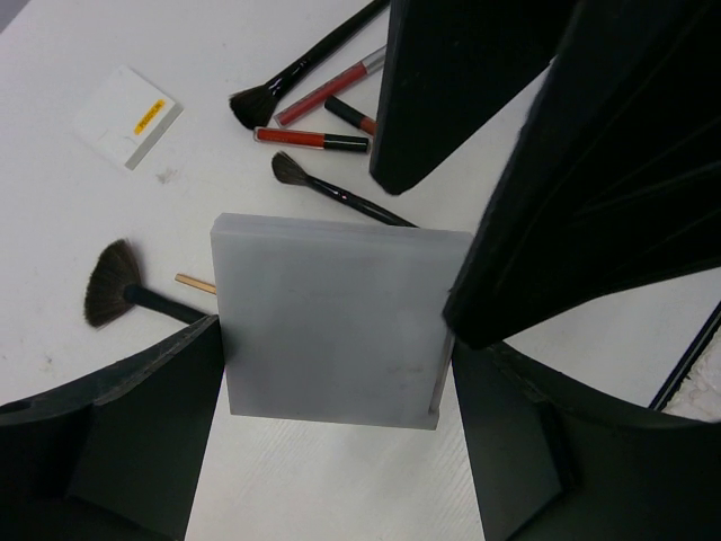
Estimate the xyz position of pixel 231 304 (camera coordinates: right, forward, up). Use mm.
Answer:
(-36, 128, -8)

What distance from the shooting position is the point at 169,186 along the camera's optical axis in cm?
39.9

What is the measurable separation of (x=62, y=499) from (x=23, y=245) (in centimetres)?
43.6

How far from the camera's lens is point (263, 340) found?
134 millimetres

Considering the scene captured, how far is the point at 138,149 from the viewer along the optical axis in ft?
1.306

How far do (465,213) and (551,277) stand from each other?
0.298 m

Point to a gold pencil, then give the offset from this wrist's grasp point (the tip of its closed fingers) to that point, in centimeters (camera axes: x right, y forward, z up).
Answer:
[194,283], offset (-13.3, 22.6, 1.2)

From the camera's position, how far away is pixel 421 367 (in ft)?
0.445

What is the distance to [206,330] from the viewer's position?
0.423ft

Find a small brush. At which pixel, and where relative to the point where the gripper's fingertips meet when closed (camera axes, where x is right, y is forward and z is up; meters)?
[339,195], offset (-0.008, 0.221, 0.086)

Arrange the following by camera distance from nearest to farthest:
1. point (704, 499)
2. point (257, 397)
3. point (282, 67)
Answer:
1. point (704, 499)
2. point (257, 397)
3. point (282, 67)

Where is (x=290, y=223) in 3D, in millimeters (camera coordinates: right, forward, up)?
(-18, 118, 15)

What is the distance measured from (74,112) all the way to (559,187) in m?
0.496

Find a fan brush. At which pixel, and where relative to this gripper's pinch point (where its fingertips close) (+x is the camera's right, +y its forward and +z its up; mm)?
(114,283), offset (-203, 228, 12)

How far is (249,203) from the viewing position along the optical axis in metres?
0.387

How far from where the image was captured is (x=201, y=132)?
1.330ft

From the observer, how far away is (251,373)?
142 millimetres

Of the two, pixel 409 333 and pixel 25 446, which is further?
pixel 409 333

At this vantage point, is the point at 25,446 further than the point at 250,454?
No

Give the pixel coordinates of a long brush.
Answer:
(305, 68)

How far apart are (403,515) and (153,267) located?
291mm
